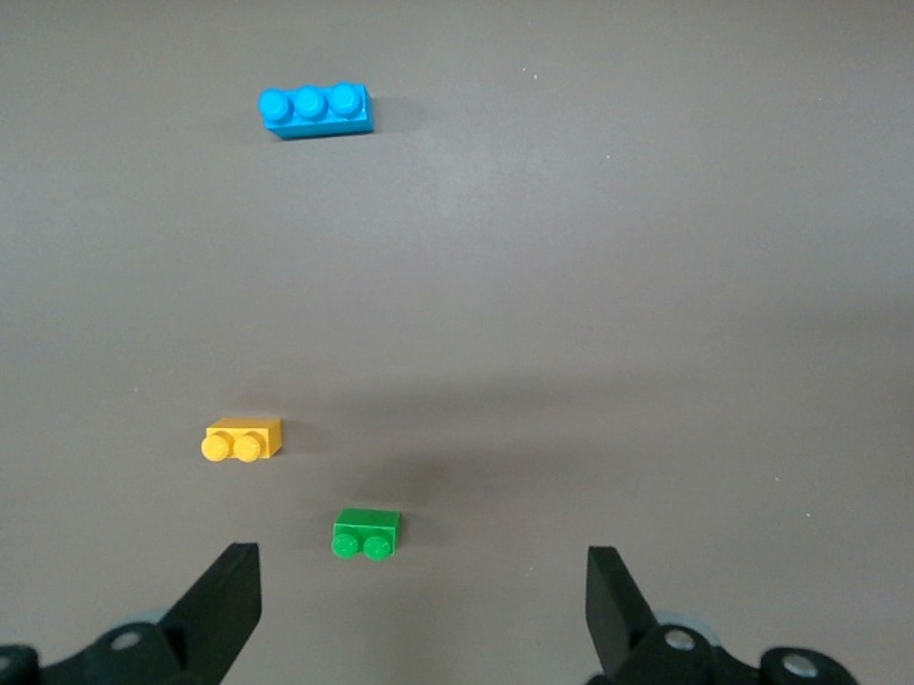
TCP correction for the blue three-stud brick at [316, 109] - 11.9 centimeters to the left / 24.6 centimeters up.
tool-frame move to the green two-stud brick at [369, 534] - 8.3 centimeters to the left / 15.8 centimeters down / 37.7 centimeters forward.
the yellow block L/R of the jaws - Left.
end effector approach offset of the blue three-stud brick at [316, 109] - 34.8 centimeters.
